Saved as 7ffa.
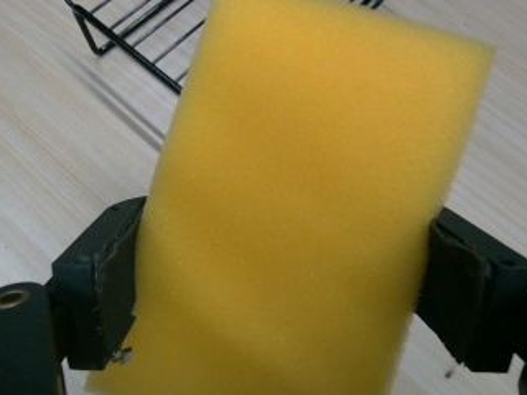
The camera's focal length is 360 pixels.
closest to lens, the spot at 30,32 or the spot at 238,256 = spot at 238,256
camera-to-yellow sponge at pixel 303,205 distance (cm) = 8.1
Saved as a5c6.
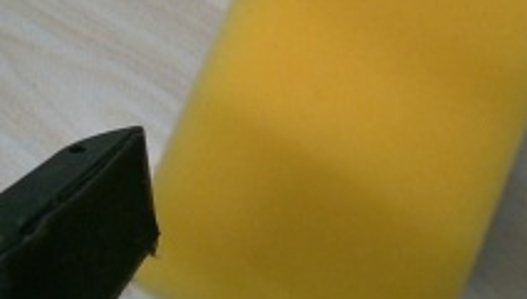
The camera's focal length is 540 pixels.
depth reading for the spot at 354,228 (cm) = 10.8
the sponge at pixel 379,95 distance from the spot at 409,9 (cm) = 1.9
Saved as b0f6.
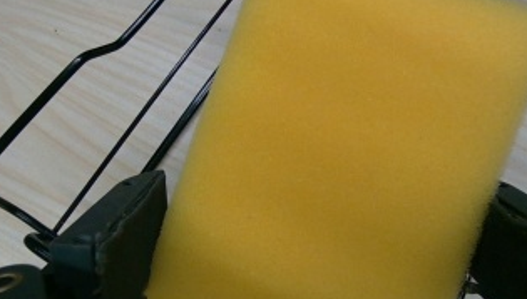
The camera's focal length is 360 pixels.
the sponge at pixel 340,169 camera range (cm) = 7.9
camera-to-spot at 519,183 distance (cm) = 16.4
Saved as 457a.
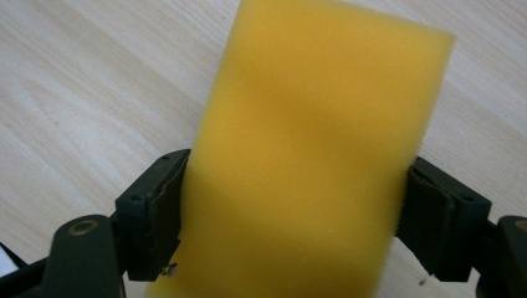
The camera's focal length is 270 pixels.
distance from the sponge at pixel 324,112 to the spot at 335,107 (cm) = 0.4
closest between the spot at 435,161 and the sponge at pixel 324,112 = sponge at pixel 324,112
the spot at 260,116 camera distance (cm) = 8.1
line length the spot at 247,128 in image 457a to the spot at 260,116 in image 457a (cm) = 0.5
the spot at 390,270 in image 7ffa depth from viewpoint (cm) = 8.3
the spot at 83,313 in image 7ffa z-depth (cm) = 6.4
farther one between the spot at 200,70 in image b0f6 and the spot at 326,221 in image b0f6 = spot at 200,70 in image b0f6
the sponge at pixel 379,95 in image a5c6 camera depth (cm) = 10.8
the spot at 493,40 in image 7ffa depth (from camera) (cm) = 28.7
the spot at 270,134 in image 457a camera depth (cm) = 8.1
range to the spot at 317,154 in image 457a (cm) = 8.0
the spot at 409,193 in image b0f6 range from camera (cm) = 7.8
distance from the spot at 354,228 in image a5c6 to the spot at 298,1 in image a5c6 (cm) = 5.0
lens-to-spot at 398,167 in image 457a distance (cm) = 8.2
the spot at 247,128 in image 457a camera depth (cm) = 8.2
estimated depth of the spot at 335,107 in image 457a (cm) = 8.0
